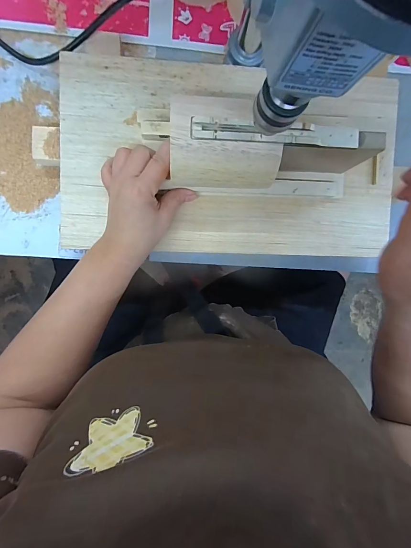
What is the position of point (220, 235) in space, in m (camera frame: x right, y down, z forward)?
(0.017, -0.044, 0.338)

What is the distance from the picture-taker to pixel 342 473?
0.540 feet

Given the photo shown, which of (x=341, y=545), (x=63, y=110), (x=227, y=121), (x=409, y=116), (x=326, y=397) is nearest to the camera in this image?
(x=341, y=545)

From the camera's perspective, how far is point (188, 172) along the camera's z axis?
0.866 ft

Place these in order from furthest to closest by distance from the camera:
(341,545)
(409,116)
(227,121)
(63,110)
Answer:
1. (409,116)
2. (63,110)
3. (227,121)
4. (341,545)

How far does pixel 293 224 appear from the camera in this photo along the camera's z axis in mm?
347

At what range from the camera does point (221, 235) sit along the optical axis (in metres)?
0.338

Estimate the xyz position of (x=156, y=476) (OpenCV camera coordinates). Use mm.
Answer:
(-24, 101, 145)

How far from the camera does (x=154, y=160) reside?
0.899 ft

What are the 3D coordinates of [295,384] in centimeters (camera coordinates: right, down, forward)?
(6.8, 8.4, 22.1)

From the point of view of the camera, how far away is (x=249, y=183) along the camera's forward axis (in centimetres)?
28.0

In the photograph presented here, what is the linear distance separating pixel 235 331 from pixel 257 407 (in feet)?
0.576

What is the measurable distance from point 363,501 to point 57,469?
0.550ft

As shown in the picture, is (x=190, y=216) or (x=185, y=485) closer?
(x=185, y=485)

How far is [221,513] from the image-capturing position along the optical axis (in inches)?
5.32

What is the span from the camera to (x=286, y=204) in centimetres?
34.4

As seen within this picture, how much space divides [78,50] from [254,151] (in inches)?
9.26

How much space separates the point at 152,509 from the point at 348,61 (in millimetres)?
224

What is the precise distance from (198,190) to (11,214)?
224 mm

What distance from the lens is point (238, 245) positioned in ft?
1.125

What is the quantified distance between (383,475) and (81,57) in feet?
1.476

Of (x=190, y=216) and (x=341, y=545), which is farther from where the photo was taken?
(x=190, y=216)
